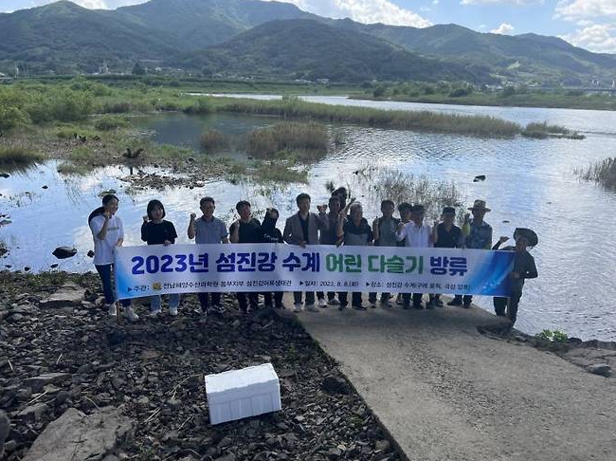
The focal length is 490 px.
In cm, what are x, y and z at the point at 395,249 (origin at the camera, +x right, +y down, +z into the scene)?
(164, 36, 921)

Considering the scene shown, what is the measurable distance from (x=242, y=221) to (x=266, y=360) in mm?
2609

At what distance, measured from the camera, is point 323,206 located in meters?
9.34

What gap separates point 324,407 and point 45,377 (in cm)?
383

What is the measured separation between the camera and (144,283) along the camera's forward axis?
8576mm

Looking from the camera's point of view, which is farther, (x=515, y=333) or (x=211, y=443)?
(x=515, y=333)

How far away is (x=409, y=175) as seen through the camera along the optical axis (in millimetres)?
27350

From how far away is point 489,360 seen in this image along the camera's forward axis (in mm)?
7762

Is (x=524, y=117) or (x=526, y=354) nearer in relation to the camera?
(x=526, y=354)

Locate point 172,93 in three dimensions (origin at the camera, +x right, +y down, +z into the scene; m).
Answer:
(-21.86, -22.01, 79.23)

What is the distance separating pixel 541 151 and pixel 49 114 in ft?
137

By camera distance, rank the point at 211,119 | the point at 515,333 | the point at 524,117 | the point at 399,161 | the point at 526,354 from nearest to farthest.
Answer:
the point at 526,354 → the point at 515,333 → the point at 399,161 → the point at 211,119 → the point at 524,117

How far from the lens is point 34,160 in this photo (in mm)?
29493

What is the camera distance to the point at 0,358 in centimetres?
729

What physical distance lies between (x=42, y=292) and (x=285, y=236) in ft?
17.7

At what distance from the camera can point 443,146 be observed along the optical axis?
128 ft

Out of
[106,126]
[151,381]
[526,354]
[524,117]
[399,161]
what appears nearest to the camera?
[151,381]

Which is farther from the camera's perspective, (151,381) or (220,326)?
(220,326)

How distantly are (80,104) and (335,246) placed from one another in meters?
44.9

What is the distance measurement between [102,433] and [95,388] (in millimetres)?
1179

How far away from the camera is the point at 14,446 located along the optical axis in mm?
5484

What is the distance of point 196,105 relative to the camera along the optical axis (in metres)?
60.1

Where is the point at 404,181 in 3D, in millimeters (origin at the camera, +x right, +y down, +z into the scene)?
(4799, -2434, 24583)
